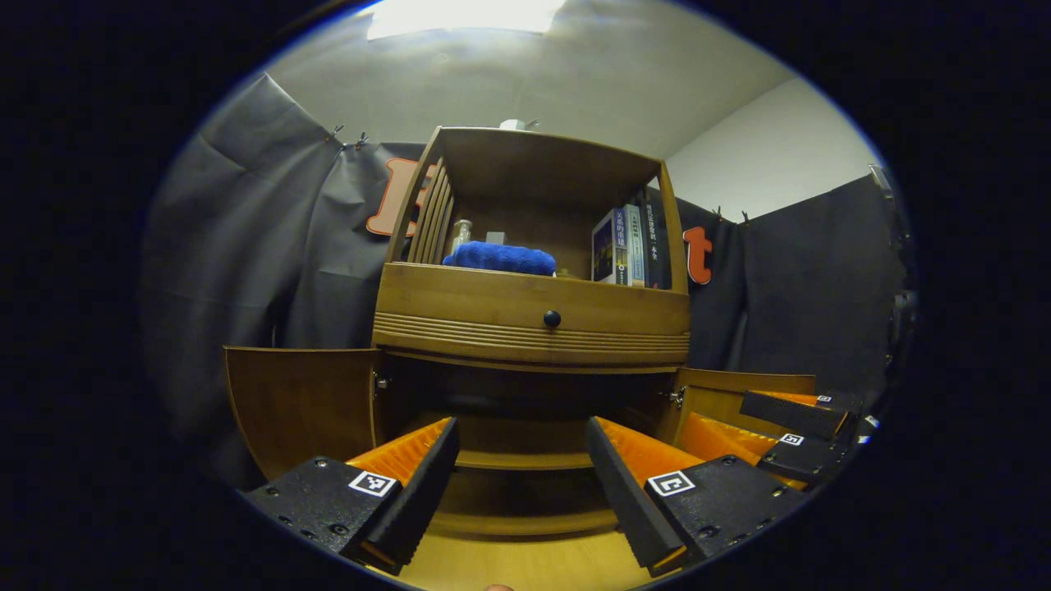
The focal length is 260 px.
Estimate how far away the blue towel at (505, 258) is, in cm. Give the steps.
Physical span ≈ 16.9 cm
Edges: (453, 252), (555, 264)
Span in pixels = √((555 - 453)² + (264 - 252)²) = 103 px
Distance = focal length × physical span / span in pixels = 260 × 16.9 / 103 = 42.7 cm
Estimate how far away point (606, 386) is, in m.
0.675
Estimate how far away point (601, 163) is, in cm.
55.3
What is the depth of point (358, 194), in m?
0.702
